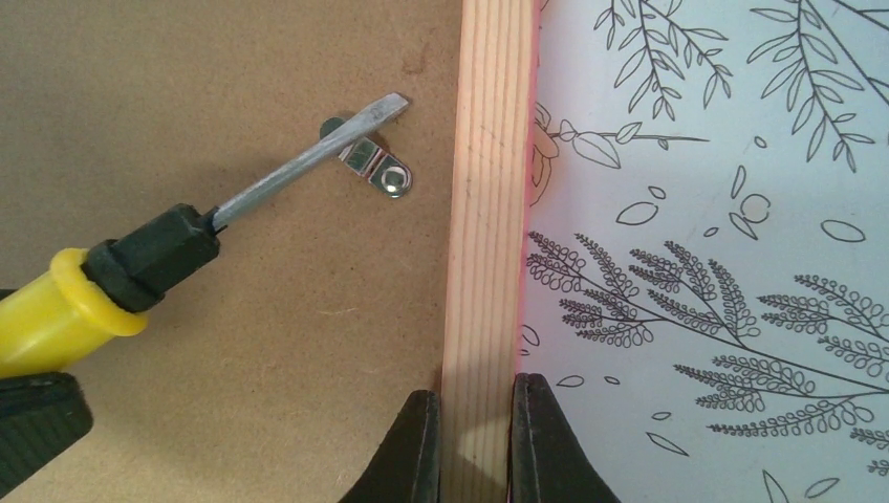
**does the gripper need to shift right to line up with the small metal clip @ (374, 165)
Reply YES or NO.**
NO

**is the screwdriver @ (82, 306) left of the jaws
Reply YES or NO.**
YES

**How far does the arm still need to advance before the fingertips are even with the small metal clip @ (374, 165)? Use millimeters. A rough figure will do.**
25mm

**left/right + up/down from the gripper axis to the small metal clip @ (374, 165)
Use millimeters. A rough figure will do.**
left by 18mm, up by 47mm

